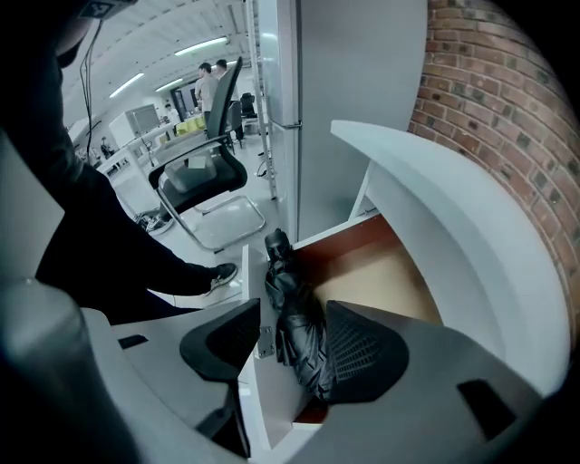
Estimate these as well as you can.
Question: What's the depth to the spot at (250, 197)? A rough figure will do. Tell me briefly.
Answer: I'd estimate 1136 mm.

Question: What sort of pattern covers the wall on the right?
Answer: Reddish-brown brick pattern

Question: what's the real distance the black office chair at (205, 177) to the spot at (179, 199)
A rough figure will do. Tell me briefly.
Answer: Straight line: 159 mm.

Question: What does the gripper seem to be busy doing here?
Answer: Handling a dark figurine at a drawer

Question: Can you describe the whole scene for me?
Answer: A gripper with two black fingertips is positioned around a dark, robed figurine at the edge of an open drawer in a white piece of furniture. A person in dark trousers stands to the left, near a mesh-backed chair, with a tall grey cabinet or fridge and a brick-patterned wall on the right. Farther back is a bright room with white tables, more chairs and a couple of people.

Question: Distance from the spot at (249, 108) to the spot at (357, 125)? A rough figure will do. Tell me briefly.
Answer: About 3337 mm, straight-line.

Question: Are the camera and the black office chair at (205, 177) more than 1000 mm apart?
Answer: No

